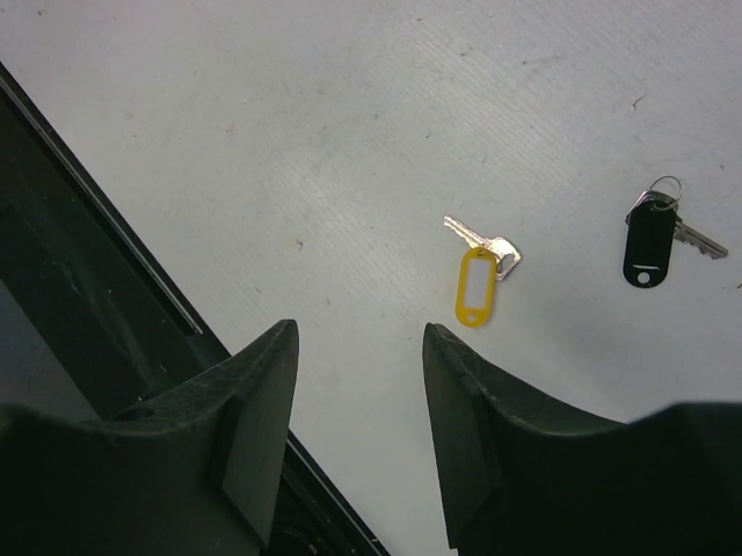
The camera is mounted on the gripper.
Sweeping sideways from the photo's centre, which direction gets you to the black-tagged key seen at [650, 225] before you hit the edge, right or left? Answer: Right
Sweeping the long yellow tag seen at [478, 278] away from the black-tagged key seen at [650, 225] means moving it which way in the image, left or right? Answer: Left
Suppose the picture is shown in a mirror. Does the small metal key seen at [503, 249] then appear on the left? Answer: Yes
